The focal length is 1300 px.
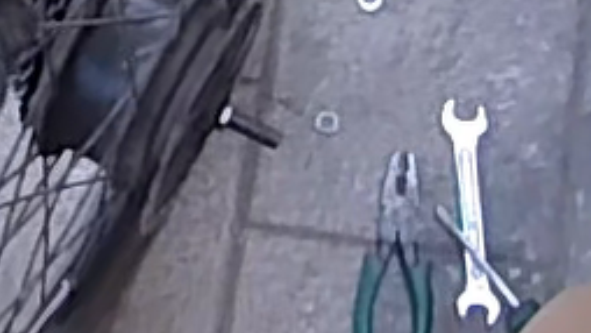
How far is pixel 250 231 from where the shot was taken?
102.3 centimetres

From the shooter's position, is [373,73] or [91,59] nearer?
[91,59]

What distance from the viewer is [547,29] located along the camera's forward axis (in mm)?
1057

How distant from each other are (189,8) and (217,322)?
1.235 ft

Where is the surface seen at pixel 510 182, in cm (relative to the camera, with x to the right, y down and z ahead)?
(17.1, 1.3, 103.3)

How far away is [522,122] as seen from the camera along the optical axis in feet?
3.417

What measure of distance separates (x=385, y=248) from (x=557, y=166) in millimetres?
155

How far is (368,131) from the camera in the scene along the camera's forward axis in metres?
1.034

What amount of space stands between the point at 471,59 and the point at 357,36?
0.094 meters

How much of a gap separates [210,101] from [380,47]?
364mm

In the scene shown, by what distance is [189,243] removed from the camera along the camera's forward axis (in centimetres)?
101.6

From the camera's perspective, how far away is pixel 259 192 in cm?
103.1

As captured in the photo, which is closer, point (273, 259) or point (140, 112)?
point (140, 112)

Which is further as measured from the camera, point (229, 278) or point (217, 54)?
point (229, 278)

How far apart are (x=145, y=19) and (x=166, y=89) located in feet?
0.126

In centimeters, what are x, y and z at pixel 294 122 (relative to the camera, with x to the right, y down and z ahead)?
(-0.1, -3.5, 103.9)

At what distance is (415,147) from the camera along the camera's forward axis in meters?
1.032

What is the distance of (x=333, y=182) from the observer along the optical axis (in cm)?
102.7

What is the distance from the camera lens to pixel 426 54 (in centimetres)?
105.0

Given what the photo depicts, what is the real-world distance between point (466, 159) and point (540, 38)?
4.66 inches

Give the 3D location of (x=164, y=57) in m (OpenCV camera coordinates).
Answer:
(-0.067, -0.056, 0.667)
